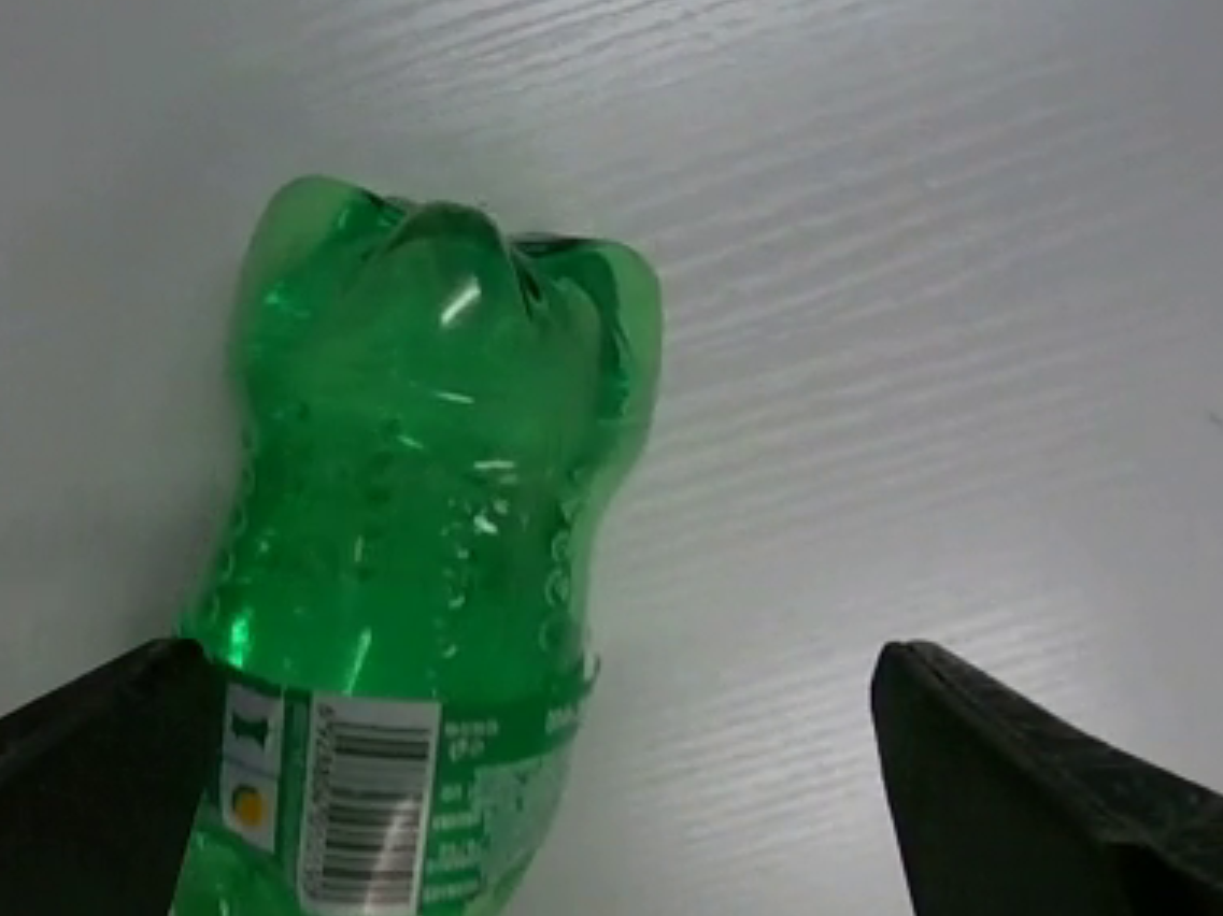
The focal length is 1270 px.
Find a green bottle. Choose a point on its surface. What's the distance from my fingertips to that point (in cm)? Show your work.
Where the fingertips would meet: at (537, 665), depth ≈ 14.9 cm
Green bottle: at (443, 378), depth ≈ 16.3 cm
Ahead = object depth − fingertip depth = 16.3 − 14.9 = 1.4 cm
Right of the fingertips ≈ -1.3 cm
Down from the fingertips ≈ -3.5 cm
Distance = √(ahead² + right² + down²) = √(1.4² + (-1.3)² + (-3.5)²) = 4.0 cm
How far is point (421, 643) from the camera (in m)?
0.17
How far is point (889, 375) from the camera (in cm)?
22.5
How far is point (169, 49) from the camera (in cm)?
20.0
